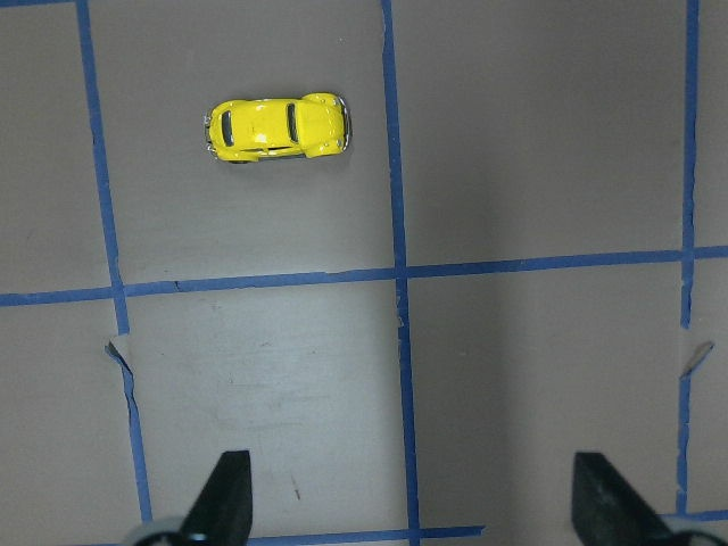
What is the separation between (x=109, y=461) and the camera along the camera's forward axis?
471 mm

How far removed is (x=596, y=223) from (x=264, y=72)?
300mm

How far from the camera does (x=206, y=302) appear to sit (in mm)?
451

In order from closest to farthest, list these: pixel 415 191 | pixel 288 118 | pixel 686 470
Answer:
1. pixel 288 118
2. pixel 415 191
3. pixel 686 470

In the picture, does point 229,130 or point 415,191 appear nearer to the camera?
point 229,130

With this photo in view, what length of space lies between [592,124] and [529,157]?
0.185ft

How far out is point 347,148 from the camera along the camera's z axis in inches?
17.10

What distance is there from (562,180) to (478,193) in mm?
70

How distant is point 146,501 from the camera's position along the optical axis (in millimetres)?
476

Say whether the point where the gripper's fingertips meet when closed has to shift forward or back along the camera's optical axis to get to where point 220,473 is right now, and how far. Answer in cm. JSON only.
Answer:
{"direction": "back", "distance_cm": 3.0}

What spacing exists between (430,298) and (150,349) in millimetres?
246

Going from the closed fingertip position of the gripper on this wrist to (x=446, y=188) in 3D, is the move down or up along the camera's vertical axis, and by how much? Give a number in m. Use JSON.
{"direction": "up", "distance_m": 0.130}

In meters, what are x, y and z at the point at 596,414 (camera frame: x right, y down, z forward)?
(0.201, 0.122, 0.463)

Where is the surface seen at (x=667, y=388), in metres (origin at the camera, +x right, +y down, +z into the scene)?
(0.262, 0.099, 0.459)

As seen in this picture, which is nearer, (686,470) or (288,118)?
(288,118)

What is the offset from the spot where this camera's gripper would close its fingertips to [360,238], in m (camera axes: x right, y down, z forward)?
(-0.018, -0.088, 0.283)

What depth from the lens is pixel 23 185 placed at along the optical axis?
0.44 meters

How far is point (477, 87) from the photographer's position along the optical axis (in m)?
0.43

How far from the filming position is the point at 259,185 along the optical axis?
43.9 cm

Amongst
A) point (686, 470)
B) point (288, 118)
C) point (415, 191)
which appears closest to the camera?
point (288, 118)

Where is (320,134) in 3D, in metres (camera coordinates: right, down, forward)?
(-0.036, -0.108, 0.405)

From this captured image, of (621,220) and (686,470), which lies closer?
(621,220)

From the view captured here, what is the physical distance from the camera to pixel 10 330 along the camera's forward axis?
1.494 feet

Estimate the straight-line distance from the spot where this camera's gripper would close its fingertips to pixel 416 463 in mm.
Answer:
331

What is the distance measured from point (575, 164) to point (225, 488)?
0.40 meters

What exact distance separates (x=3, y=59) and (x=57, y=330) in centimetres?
22.6

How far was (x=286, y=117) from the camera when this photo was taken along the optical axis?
15.53 inches
